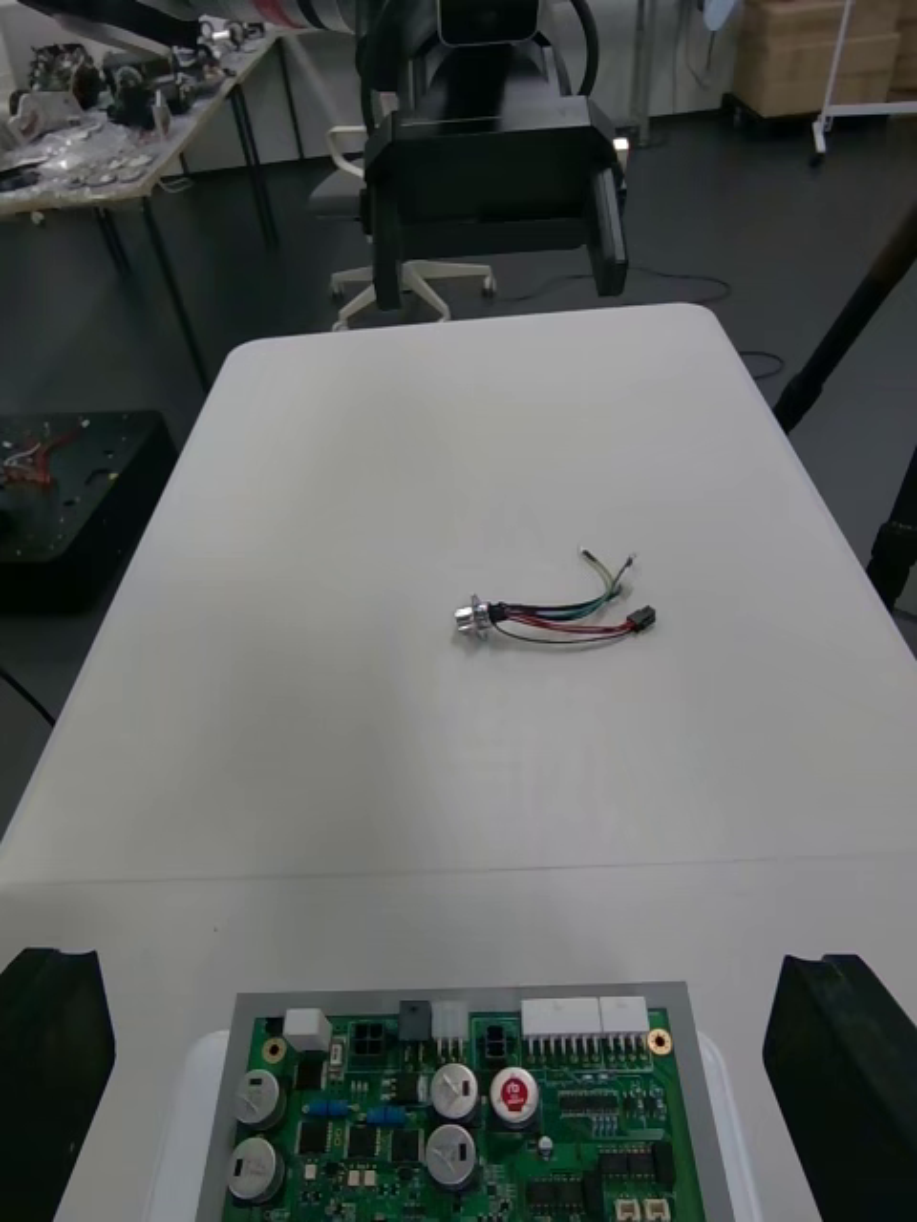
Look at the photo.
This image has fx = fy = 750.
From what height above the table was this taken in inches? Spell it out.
Nineteen inches

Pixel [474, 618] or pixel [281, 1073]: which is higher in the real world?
Pixel [281, 1073]

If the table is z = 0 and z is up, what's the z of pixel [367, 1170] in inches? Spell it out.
Six inches

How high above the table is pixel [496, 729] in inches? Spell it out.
Zero inches

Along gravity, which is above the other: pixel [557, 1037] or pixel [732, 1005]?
Pixel [557, 1037]

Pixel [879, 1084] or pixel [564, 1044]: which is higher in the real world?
Pixel [879, 1084]

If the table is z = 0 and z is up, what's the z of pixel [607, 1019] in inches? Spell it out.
Six inches

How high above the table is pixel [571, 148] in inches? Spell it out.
Sixteen inches

